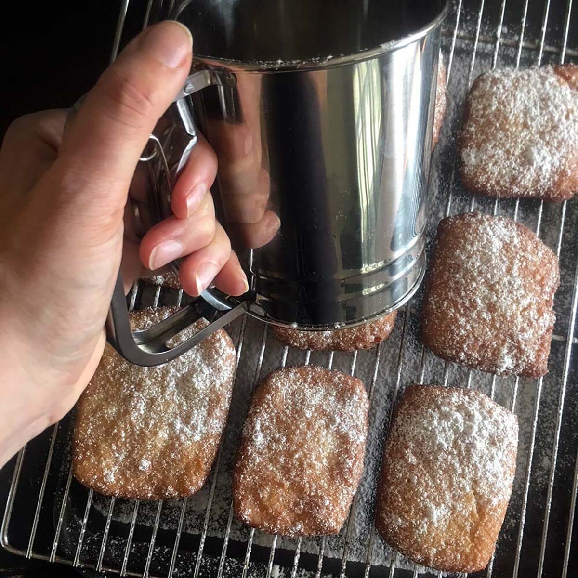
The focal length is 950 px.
How broad is the golden brown pastry at (154, 419)? 6.5 cm
How much is the distance from the sifter handle at (161, 208) to the golden brown pastry at (154, 419)? 12.1 cm
Compute the real length of the sifter handle at (161, 208). 10.0 cm
